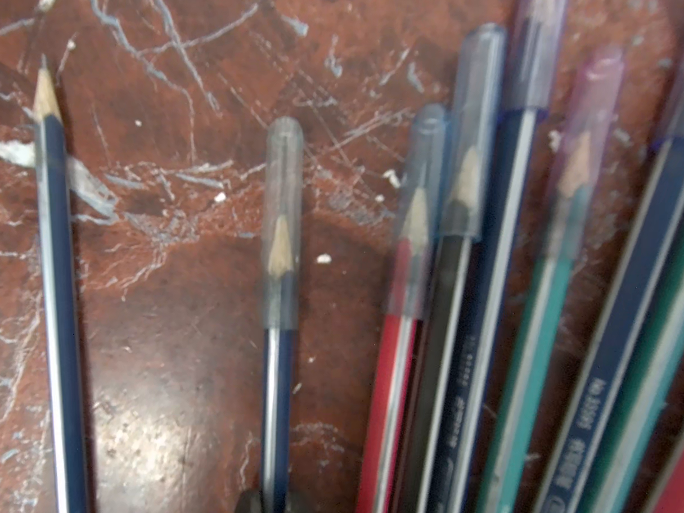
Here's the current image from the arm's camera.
Taking depth into account, what's the distance between the spot at (613, 248) and the spot at (0, 491)?
Answer:
168 millimetres
Judging from the image, how far is the spot at (423, 153) from the capped pencil at (277, 382)?
Answer:
62 millimetres
Work out how far the capped pencil at (277, 382) is from the camera's viewpoint.
Answer:
88 millimetres
Quick one: depth of the spot at (266, 71)?
Answer:
100 millimetres
So how far away from us is the spot at (613, 248) in this picture?
Answer:
109 millimetres
What's the distance to the spot at (0, 491) from the camera position?
Answer:
80 millimetres
Please tell me the depth of the spot at (107, 495) as seen from the camera.
Answer:
84 millimetres
